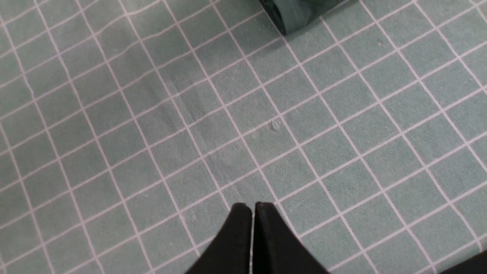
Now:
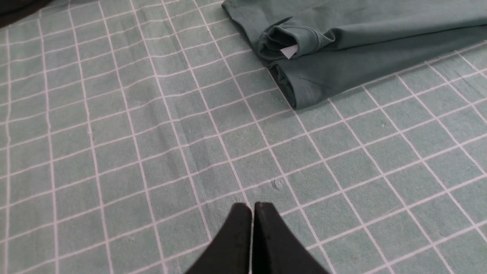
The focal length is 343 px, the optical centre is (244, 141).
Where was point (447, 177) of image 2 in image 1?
[443, 95]
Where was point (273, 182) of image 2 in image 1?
[270, 123]
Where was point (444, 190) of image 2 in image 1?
[440, 110]
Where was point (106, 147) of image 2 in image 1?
[96, 106]
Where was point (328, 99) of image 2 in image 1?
[320, 18]
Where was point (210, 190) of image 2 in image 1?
[210, 141]
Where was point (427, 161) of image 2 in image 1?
[424, 80]
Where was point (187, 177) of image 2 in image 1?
[185, 129]
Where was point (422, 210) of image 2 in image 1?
[416, 133]
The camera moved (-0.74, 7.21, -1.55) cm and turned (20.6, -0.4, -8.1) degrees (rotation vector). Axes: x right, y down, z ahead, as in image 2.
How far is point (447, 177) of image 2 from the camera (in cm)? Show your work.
In image 1: (443, 95)
Lens distortion: small
With the camera's turn undone = (443, 95) rotated by (-20.6, 0.4, 8.1) degrees = (448, 250)
Disparity in y = 250 - 177 = 73 px
Pixels from centre = 250 - 141 = 109 px
Depth = (focal length * move down - pixels from centre * move ahead) / disparity = (343 * 7.21 - 109 * (-1.55)) / 73 = (2473.03 - (-168.95)) / 73 = 2641.98 / 73 = 36.2 cm
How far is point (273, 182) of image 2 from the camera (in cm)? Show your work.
In image 1: (270, 123)
Lens distortion: small
With the camera's turn undone = (270, 123) rotated by (-20.6, 0.4, 8.1) degrees = (267, 254)
Disparity in y = 254 - 182 = 72 px
Pixels from centre = 254 - 141 = 113 px
Depth = (focal length * move down - pixels from centre * move ahead) / disparity = (343 * 7.21 - 113 * (-1.55)) / 72 = (2473.03 - (-175.15)) / 72 = 2648.18 / 72 = 36.8 cm
